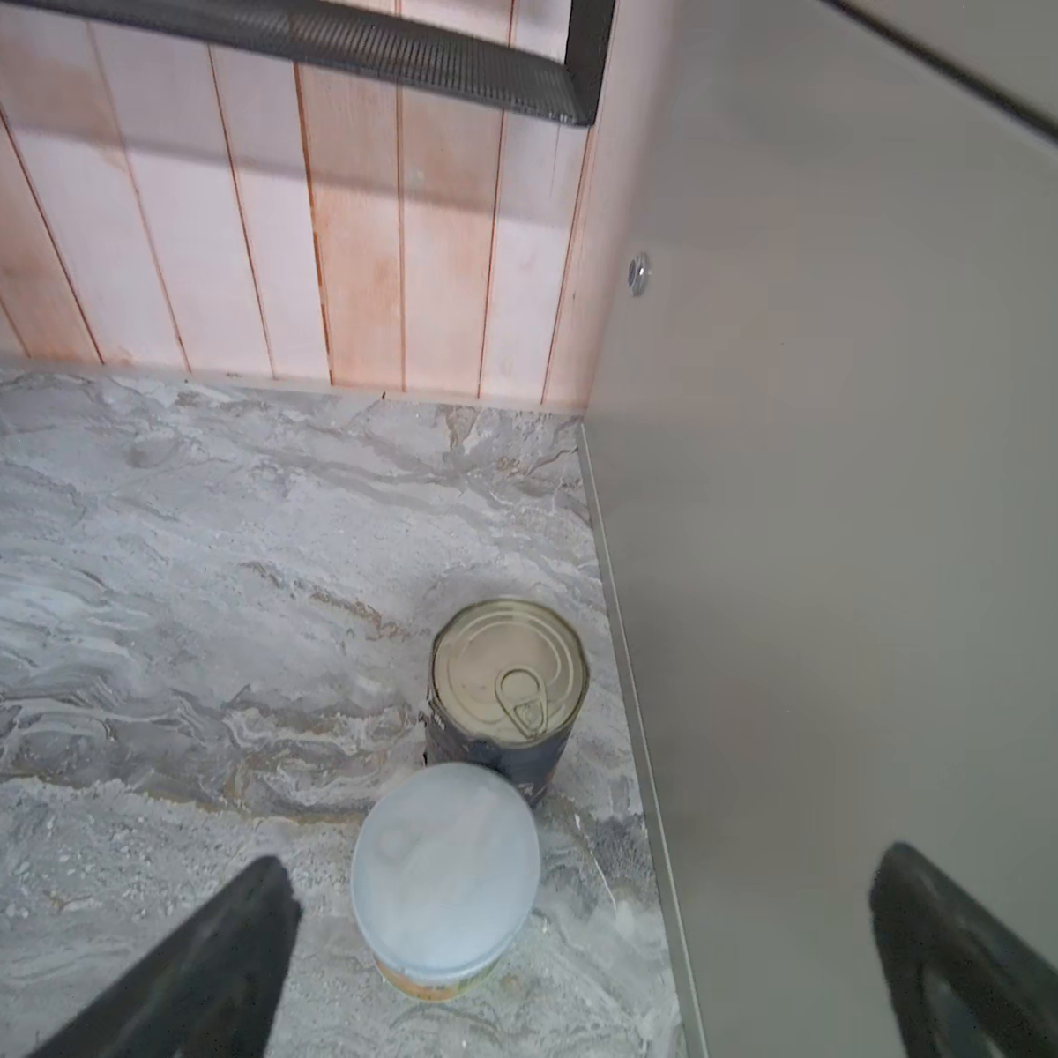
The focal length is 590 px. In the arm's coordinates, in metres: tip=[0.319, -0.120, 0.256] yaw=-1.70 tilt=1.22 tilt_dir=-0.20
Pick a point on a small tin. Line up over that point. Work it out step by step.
Small tin: pixel (507, 670)
Going straight down, the gripper lands at: (474, 1051)
Offset right in the picture ~ -0.005 m, ignoring height (the point only appears right of the landing spot because of the viewpoint)
Offset up in the picture ~ 0.119 m
Picture right, in the arm's axes = (cos(yaw), sin(yaw)) = (cos(-1.70), sin(-1.70)) = (-0.129, -0.992)
Picture up, in the arm's axes = (-sin(yaw), cos(yaw)) = (0.992, -0.129)
Move = offset right * picture right + offset up * picture up = -0.005 * (-0.129, -0.992) + 0.119 * (0.992, -0.129) = (0.119, -0.010) m
New position = tip + move = (0.319, -0.120) + (0.119, -0.010) = (0.438, -0.130) m
Distance to move = sqrt(0.119**2 + (-0.010)**2) = 0.119 m
Already lined up (within 0.02 m)? 0.119 >= 0.02, so no
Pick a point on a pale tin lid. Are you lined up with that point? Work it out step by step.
Pale tin lid: pixel (449, 843)
Going straight down, the gripper lands at: (474, 1051)
Offset right in the picture ~ -0.022 m
Offset up in the picture ~ 0.056 m
Picture right, in the arm's axes = (cos(yaw), sin(yaw)) = (cos(-1.70), sin(-1.70)) = (-0.129, -0.992)
Picture up, in the arm's axes = (-sin(yaw), cos(yaw)) = (0.992, -0.129)
Move = offset right * picture right + offset up * picture up = -0.022 * (-0.129, -0.992) + 0.056 * (0.992, -0.129) = (0.058, 0.015) m
New position = tip + move = (0.319, -0.120) + (0.058, 0.015) = (0.377, -0.105) m
Distance to move = sqrt(0.058**2 + 0.015**2) = 0.060 m
Lined up (within 0.02 m)? 0.060 >= 0.02, so no
